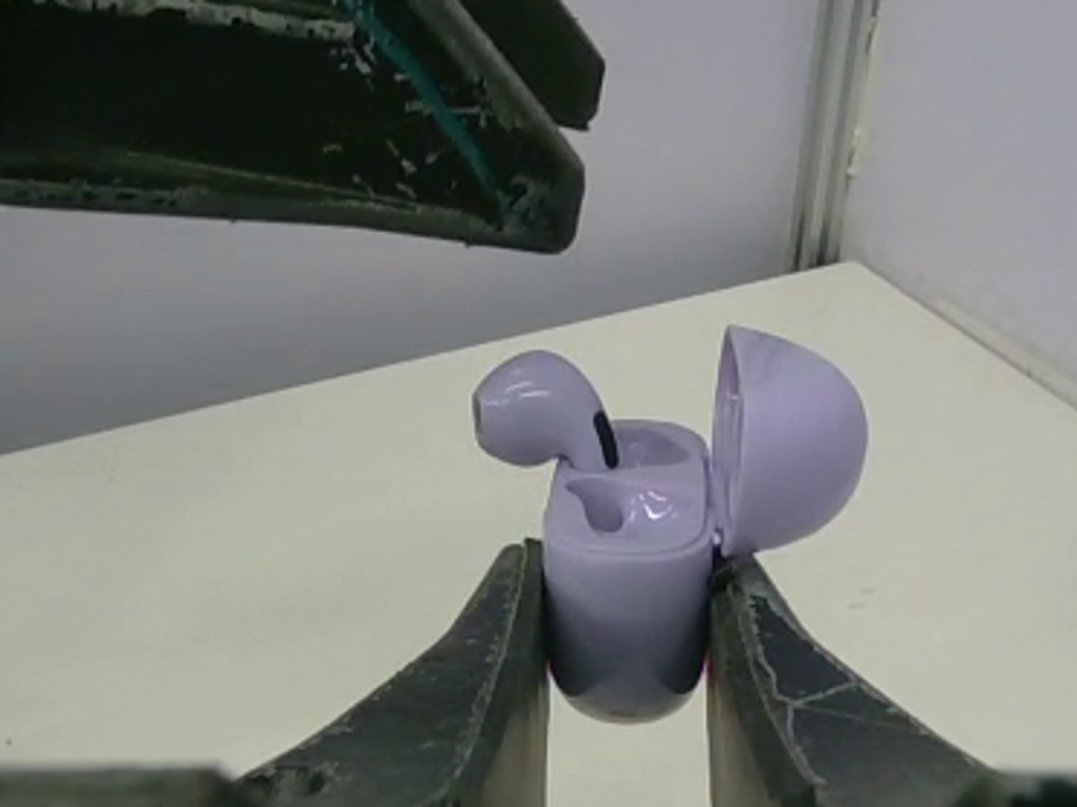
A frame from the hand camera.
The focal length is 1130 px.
In standard image pixel coordinates, would the check x(the lid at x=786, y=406) < x(the lilac earbud at x=537, y=403) pass? no
If you extend the line from the lid through the lilac earbud at x=537, y=403 beyond the lilac earbud at x=537, y=403, does it keep heading right or left horizontally? left
